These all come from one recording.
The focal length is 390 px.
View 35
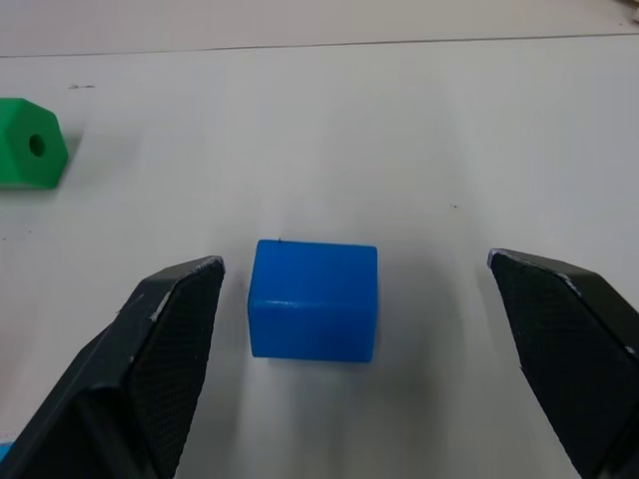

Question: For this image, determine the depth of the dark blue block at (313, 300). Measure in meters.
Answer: 0.086 m

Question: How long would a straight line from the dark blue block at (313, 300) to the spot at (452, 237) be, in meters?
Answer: 0.061 m

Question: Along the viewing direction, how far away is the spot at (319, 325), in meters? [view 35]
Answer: 0.088 m

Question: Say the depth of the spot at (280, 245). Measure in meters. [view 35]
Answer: 0.094 m

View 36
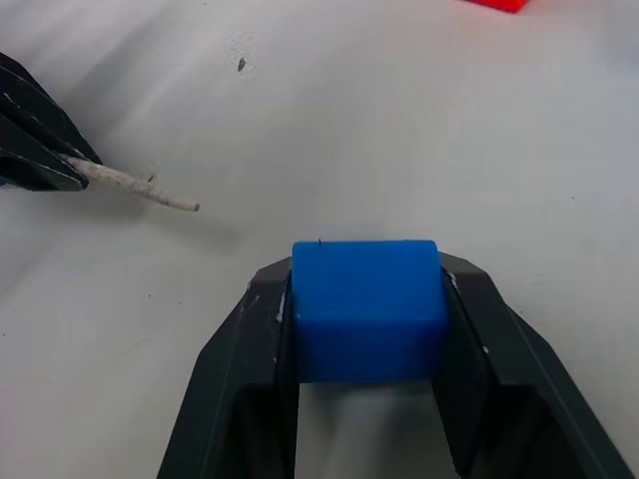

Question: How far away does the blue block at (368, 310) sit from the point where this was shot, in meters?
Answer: 0.071 m

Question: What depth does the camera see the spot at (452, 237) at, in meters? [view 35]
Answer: 0.125 m

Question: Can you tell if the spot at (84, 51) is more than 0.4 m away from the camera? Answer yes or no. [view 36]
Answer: No

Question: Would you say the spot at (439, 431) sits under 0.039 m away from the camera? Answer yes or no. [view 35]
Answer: No

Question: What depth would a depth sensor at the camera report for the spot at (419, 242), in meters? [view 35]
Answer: 0.124 m

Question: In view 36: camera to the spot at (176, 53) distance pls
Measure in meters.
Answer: 0.174 m

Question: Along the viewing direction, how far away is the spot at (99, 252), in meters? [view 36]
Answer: 0.123 m

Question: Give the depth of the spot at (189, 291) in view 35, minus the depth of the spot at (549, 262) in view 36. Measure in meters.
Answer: -0.020 m

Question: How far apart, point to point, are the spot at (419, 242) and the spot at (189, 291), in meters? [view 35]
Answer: 0.075 m

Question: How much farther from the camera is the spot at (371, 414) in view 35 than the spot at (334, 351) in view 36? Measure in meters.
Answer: 0.022 m

